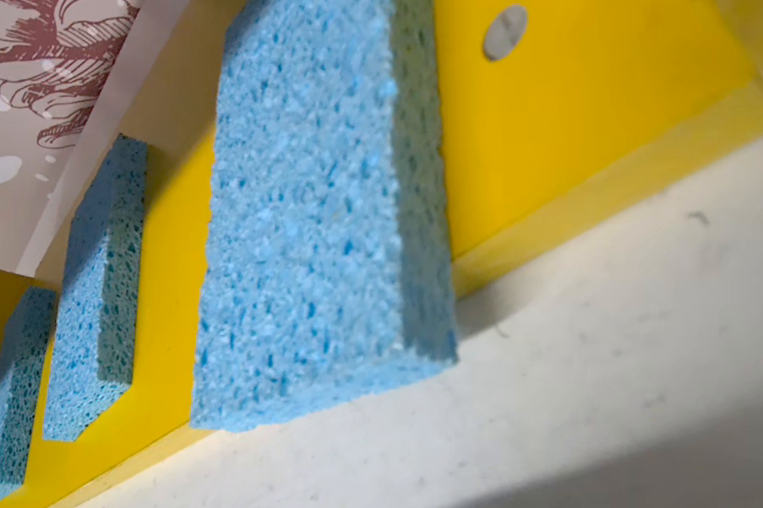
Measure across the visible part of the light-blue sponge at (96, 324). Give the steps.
True size ≈ 12.9 cm
Edge pixels: (82, 432), (123, 136)
Size in the image = √((123 - 82)² + (432 - 136)²) = 299 px
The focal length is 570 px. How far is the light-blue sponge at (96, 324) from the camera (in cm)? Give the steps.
Depth = focal length × true size / size in the image = 570 × 12.9 / 299 = 24.6 cm
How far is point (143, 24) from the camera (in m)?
0.402
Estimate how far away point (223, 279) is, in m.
0.143
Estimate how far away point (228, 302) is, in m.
0.138
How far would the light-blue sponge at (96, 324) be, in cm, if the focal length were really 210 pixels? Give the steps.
Depth = focal length × true size / size in the image = 210 × 12.9 / 299 = 9.1 cm
